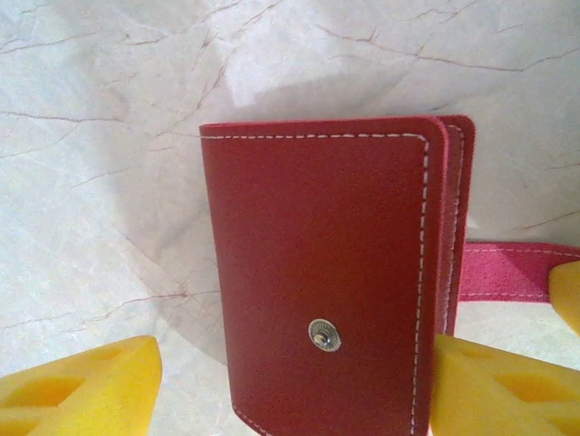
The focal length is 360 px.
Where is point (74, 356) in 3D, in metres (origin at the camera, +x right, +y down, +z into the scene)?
(-0.047, 0.030, 0.077)

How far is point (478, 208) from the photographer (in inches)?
4.65

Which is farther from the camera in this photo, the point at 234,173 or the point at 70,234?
the point at 70,234

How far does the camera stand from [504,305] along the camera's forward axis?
0.128m

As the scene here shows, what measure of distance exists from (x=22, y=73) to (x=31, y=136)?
21mm

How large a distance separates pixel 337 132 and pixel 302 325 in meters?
0.051

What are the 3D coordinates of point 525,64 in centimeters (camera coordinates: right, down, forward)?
(6.8, -4.5, 10.4)

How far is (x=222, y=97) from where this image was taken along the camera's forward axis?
114 millimetres

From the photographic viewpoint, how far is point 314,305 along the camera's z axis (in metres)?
0.092

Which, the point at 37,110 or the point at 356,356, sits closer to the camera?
the point at 356,356

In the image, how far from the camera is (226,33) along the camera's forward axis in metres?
0.109

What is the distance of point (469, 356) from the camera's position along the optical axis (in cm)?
7.6

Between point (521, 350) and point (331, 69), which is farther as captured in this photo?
point (521, 350)

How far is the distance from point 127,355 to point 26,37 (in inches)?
4.25

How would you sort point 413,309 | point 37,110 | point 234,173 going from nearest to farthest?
point 413,309 → point 234,173 → point 37,110

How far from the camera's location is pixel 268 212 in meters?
0.094

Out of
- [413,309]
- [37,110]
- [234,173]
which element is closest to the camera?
[413,309]

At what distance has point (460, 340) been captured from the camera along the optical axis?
0.085 meters

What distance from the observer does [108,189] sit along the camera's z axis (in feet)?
0.418

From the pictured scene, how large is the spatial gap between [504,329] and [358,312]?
79 millimetres

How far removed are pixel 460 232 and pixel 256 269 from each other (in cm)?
6.1

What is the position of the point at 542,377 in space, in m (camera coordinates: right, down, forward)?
(0.049, 0.031, 0.070)

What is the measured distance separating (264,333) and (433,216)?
62 mm
